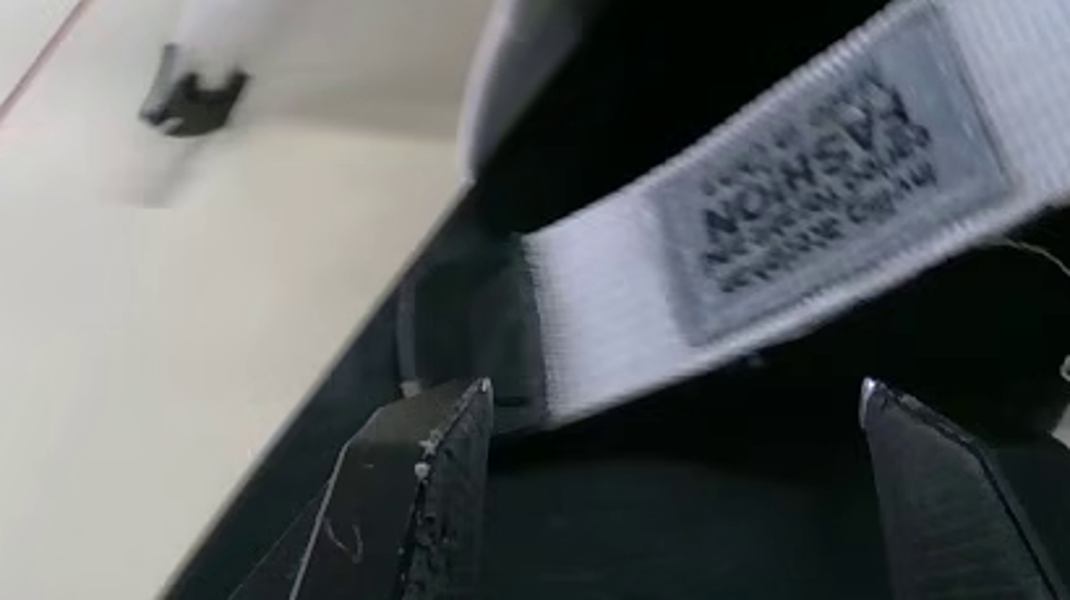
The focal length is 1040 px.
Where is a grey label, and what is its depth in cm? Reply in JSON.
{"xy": [880, 152], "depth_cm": 9.8}
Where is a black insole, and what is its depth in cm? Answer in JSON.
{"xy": [625, 517], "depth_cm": 10.0}
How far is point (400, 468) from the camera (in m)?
0.071
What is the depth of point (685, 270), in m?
0.118
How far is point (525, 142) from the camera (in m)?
0.115
